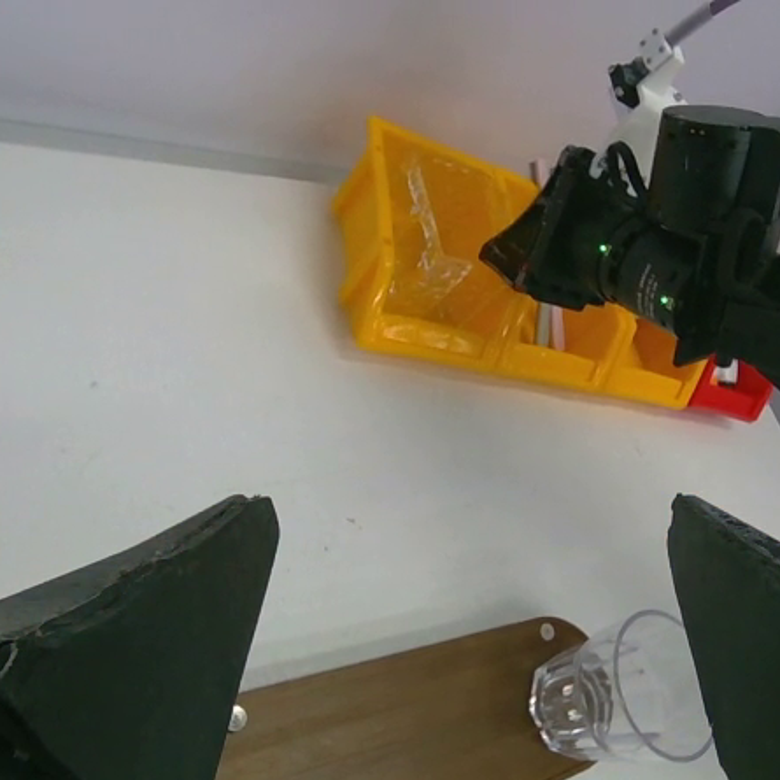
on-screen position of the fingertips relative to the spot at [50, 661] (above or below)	Above
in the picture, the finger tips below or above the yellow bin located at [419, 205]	Below
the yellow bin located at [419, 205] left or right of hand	Left
